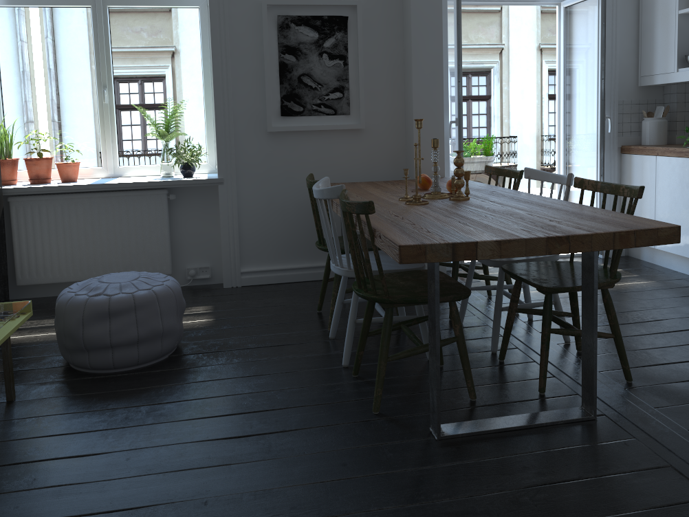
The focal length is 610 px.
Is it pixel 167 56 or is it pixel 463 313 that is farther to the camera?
pixel 167 56

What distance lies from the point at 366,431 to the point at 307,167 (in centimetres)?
235

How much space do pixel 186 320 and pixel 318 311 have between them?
0.76m

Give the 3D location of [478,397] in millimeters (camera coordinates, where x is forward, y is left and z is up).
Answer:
(2510, -539, -550)

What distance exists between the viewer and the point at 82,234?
4.07 metres

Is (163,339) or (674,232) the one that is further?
(163,339)

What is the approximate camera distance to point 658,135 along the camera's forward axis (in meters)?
4.45

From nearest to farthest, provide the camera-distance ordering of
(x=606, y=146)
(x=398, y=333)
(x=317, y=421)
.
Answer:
(x=317, y=421) < (x=398, y=333) < (x=606, y=146)

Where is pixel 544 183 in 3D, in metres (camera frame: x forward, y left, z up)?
(13.57, -4.52, 1.70)

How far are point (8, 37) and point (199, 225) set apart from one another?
1.90 m

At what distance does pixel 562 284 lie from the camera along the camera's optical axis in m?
2.43

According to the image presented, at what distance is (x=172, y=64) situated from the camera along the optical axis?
4368mm

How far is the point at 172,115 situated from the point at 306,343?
207 cm

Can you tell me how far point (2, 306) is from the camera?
349 inches

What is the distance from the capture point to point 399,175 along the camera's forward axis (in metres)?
4.36

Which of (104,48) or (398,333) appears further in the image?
(104,48)

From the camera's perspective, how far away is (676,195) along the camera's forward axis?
4122 mm

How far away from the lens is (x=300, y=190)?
14.0ft

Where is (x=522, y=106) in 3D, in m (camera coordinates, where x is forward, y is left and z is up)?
(13.02, -3.91, 3.32)

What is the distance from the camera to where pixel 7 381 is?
2592 mm

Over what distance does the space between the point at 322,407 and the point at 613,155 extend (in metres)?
3.34

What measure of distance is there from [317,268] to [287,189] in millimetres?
611

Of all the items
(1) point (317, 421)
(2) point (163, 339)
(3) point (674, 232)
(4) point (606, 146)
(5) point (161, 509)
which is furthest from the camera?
(4) point (606, 146)
